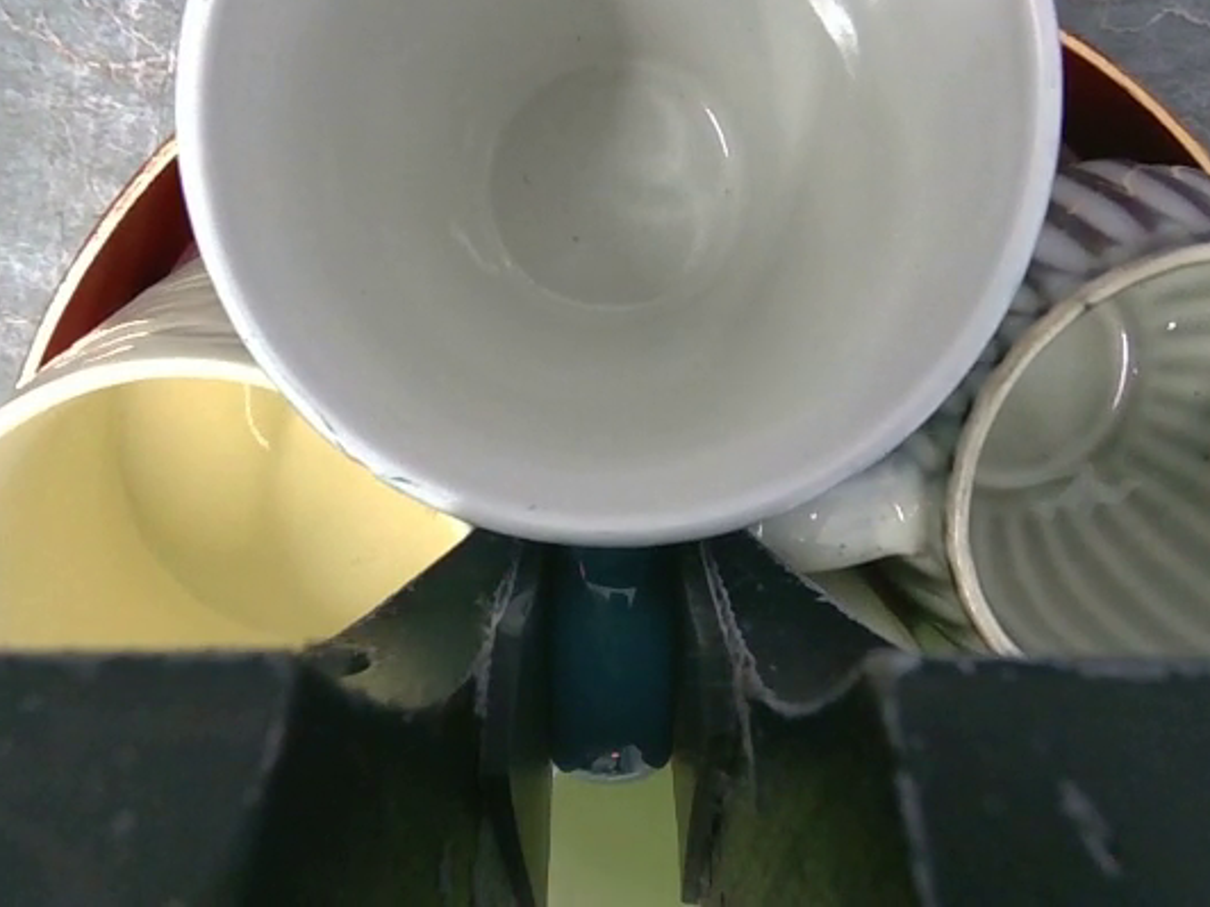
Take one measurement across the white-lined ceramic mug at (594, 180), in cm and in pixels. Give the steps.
Physical span ≈ 7.7 cm
Opposite edges: (185, 180), (1049, 180)
Span in the image = 1049 − 185 = 864 px
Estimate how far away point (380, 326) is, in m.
0.104
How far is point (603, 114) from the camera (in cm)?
13.8
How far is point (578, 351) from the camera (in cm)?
12.6
